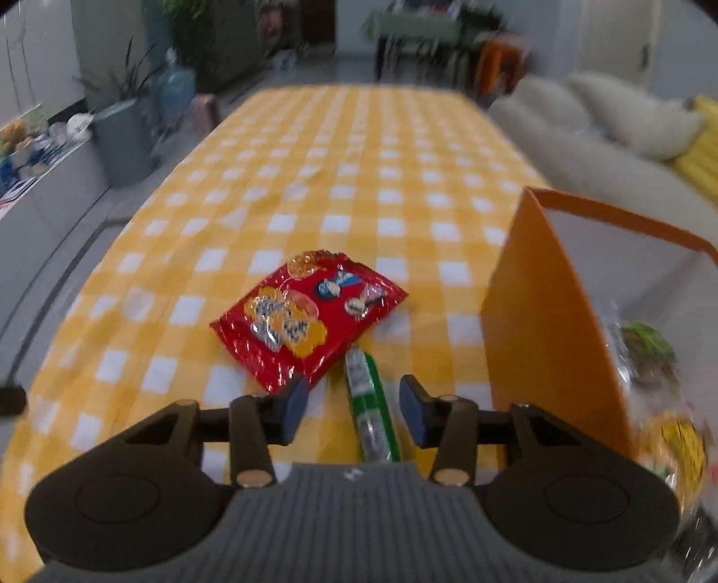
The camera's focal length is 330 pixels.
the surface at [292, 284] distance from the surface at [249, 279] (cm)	6.1
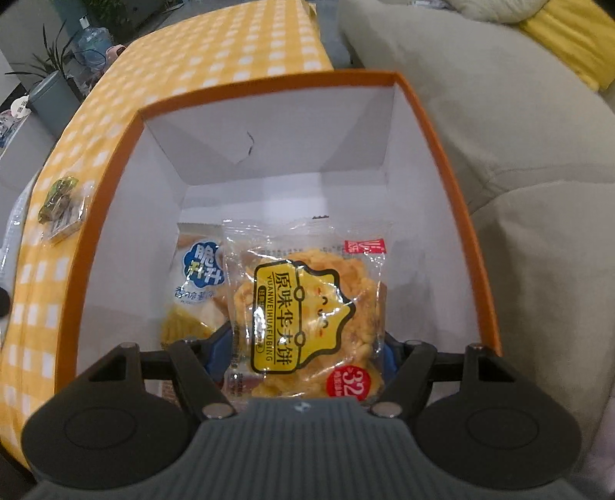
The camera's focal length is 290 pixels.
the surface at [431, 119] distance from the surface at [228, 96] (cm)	36.4
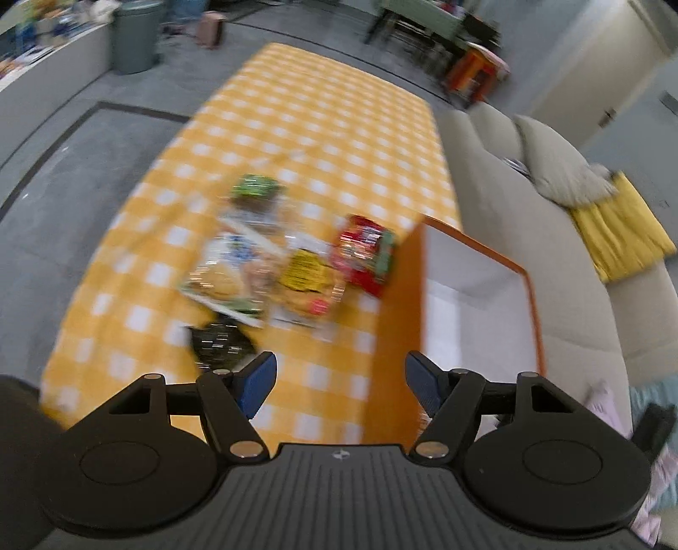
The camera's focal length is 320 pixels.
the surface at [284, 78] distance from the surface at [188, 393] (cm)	82.8
